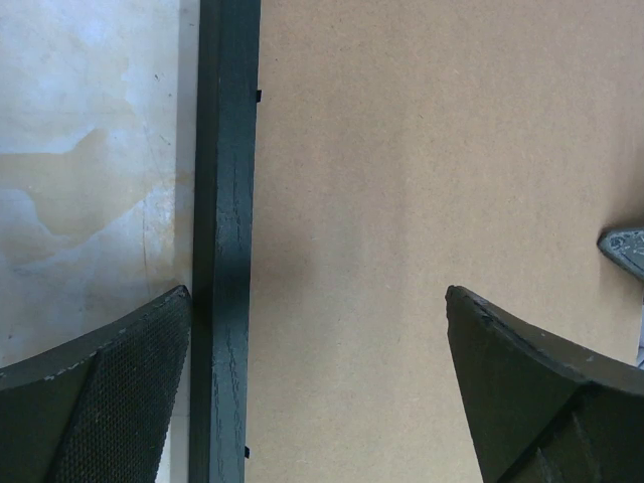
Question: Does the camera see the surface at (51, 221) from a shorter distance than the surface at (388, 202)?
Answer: Yes

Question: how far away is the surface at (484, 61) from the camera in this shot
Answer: 21.6 cm

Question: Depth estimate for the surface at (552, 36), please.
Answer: 24.4 cm

